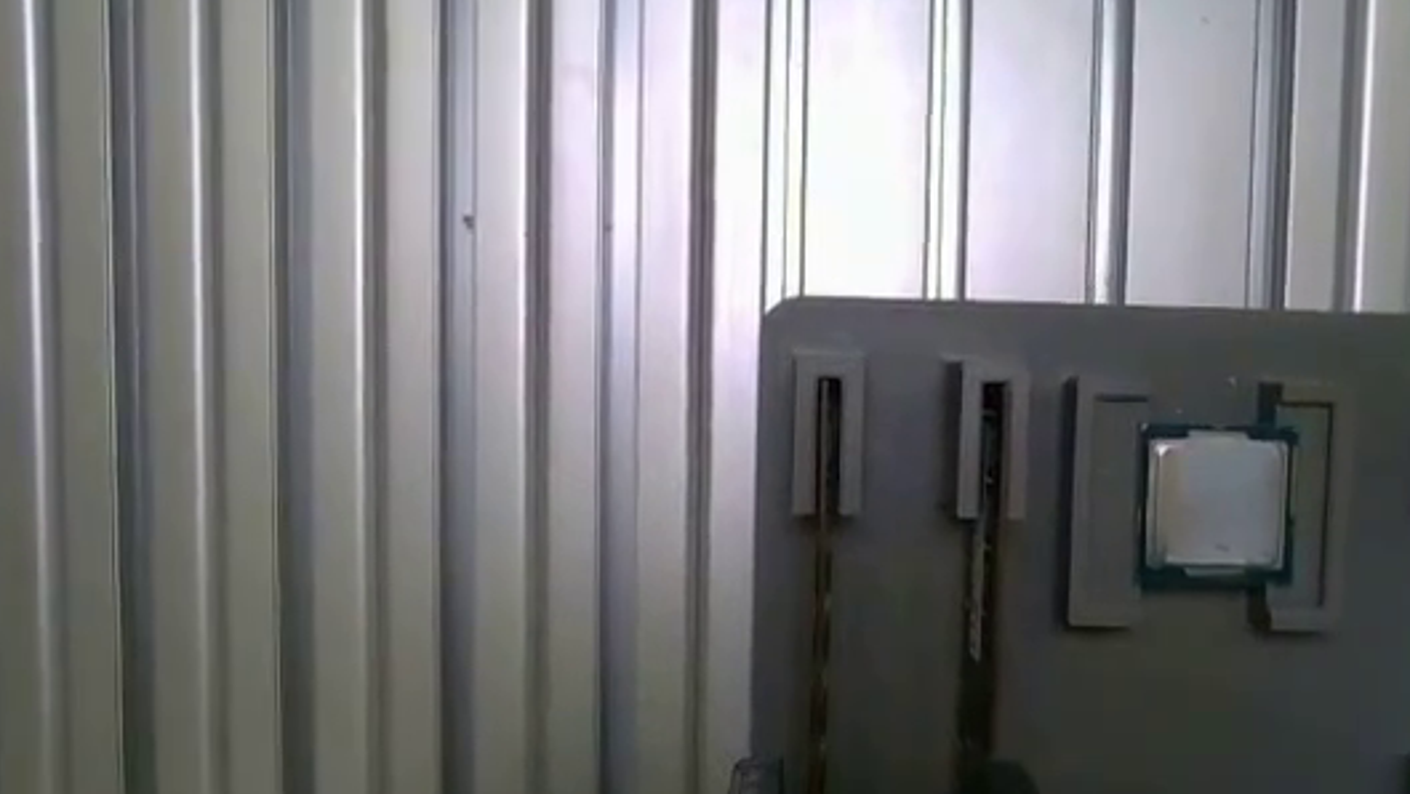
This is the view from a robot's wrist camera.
In the real world, how wide is the square silver processor in inches? Tell me briefly.
roughly 1.3 inches

